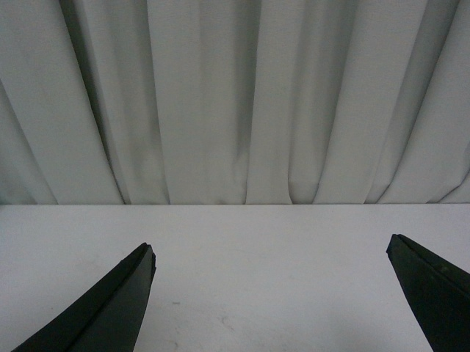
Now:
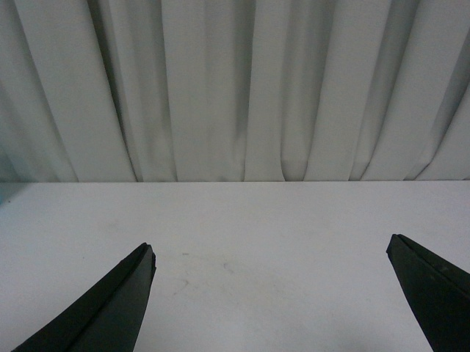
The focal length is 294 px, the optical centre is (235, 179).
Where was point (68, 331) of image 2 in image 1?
on the gripper
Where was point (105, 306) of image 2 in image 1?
on the gripper
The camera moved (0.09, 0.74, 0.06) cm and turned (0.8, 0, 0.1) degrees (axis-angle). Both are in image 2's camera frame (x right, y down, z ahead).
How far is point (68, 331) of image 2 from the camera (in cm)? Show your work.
Same point in image 1: it moves with the camera, so can't triangulate
Depth by eye ~ 6.2 cm
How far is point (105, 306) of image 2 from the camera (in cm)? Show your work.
Same point in image 1: it moves with the camera, so can't triangulate
Depth by eye ~ 7.1 cm
